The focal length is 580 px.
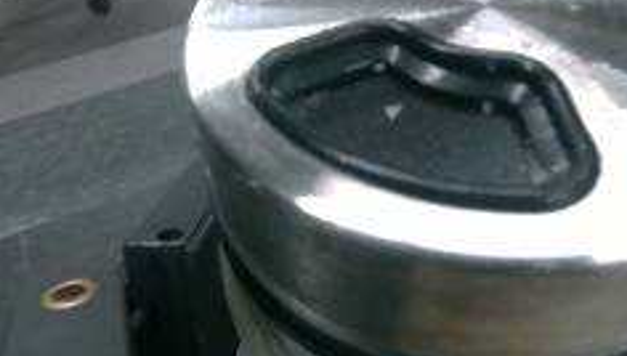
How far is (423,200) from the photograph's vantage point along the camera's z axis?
55mm

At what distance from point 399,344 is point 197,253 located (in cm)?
3.2

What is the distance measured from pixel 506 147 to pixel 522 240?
12 mm

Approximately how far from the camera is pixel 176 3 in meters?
2.157

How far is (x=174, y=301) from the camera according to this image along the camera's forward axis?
0.083m

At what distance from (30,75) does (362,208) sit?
6.880 feet

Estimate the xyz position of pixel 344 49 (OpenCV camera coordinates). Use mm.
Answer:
(4, -16, 69)

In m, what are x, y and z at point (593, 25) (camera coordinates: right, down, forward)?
(0.035, -0.019, 0.067)

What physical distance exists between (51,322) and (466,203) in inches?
1.96

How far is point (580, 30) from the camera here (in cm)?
6.7

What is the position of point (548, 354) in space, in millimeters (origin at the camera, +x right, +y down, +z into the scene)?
(25, 19, 60)

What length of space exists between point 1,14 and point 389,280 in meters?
2.458

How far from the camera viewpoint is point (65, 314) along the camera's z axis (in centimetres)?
7.4

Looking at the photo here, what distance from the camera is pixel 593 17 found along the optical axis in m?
0.068

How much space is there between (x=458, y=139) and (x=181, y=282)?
0.141ft

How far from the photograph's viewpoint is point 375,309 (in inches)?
2.38

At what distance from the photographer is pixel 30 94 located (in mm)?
1867

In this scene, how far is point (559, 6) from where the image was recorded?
0.070 m
